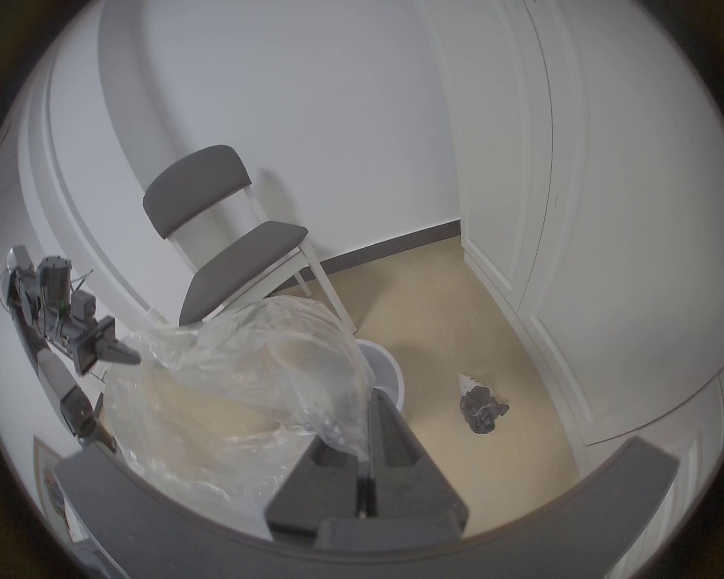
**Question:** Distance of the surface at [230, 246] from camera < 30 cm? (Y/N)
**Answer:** N

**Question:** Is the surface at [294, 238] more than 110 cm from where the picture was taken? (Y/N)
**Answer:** N

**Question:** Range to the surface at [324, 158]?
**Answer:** It's about 69.4 cm away.

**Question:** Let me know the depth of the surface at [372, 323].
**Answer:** That's 74.4 cm.

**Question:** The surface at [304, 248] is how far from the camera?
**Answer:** 48.6 cm from the camera.

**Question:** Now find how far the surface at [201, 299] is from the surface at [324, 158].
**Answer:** approx 67.9 cm

